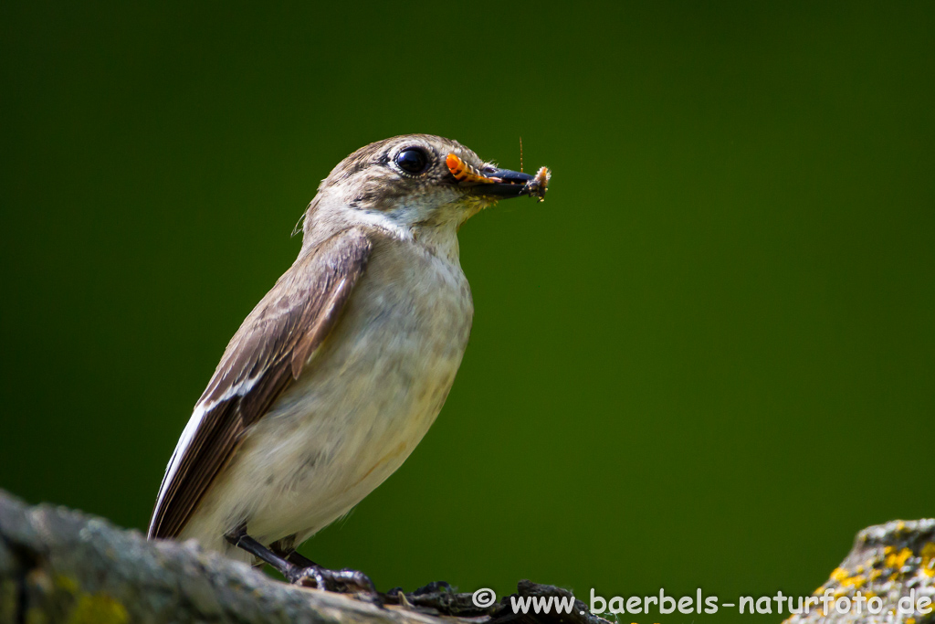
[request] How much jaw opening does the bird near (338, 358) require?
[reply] roughly 41 millimeters
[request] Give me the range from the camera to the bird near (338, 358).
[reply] roughly 234 millimeters
